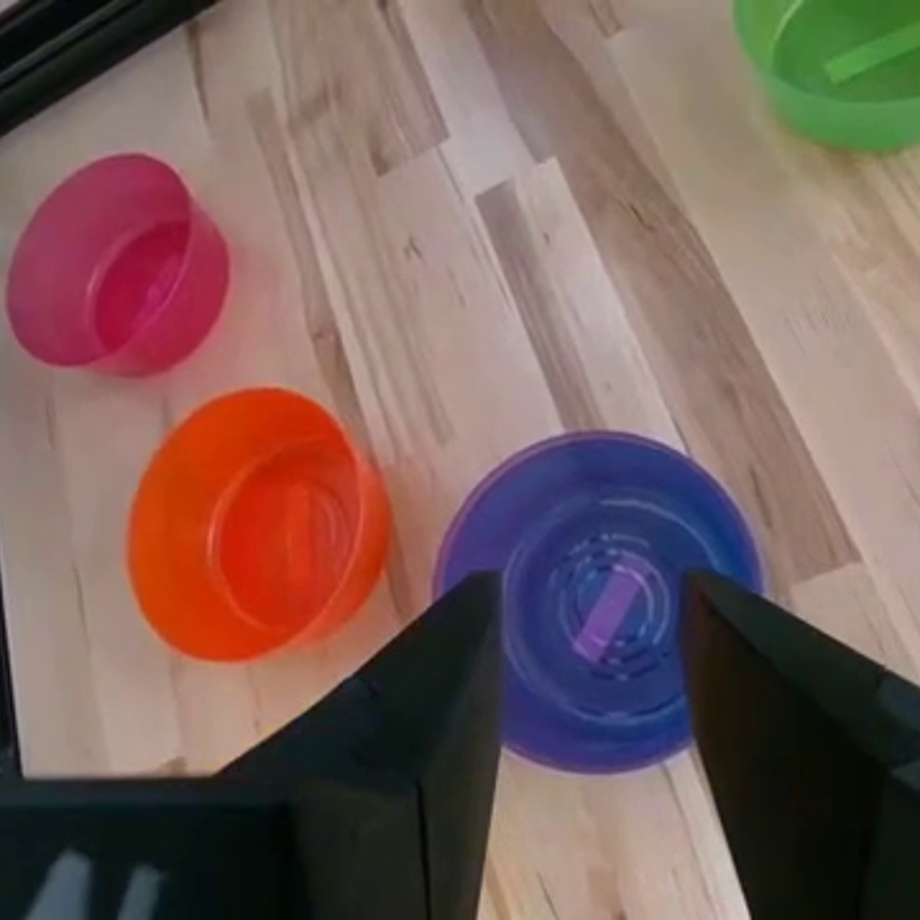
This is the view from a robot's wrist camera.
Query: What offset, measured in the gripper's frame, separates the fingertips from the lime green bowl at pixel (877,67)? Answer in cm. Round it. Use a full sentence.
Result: In gripper coordinates, the offset from the fingertips to the lime green bowl at pixel (877,67) is 14 cm to the right, 9 cm up and 30 cm forward.
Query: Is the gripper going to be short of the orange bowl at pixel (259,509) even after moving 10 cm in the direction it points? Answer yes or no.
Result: yes
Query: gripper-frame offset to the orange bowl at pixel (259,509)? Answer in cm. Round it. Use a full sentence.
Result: The hand-frame displacement from the fingertips to the orange bowl at pixel (259,509) is 14 cm to the left, 11 cm down and 27 cm forward.
